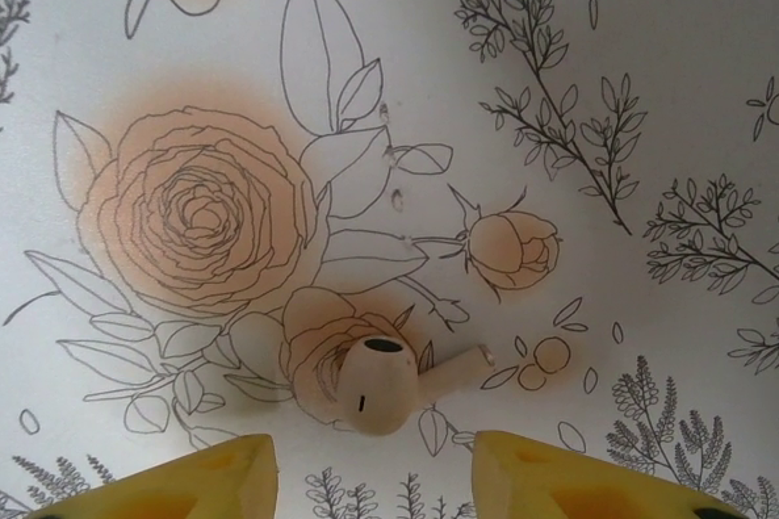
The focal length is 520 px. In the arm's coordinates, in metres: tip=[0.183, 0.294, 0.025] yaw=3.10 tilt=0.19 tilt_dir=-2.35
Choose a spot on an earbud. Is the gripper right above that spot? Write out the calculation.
Earbud: pixel (381, 389)
Spot straight below the gripper: (369, 431)
Error right in the image ~ 0.003 m
Error up in the image ~ 0.008 m
Image right, in the arm's axes = (cos(yaw), sin(yaw)) = (cos(3.10), sin(3.10)) = (-0.999, 0.042)
Image up, in the arm's axes = (-sin(yaw), cos(yaw)) = (-0.042, -0.999)
Move = error right * image right + error up * image up = 0.003 * (-0.999, 0.042) + 0.008 * (-0.042, -0.999) = (-0.003, -0.008) m
Goal = tip + move = (0.183, 0.294) + (-0.003, -0.008) = (0.180, 0.286) m
Length of the move = sqrt((-0.003)**2 + (-0.008)**2) = 0.009 m
Lined up (within 0.02 m)? 0.009 < 0.02, so yes
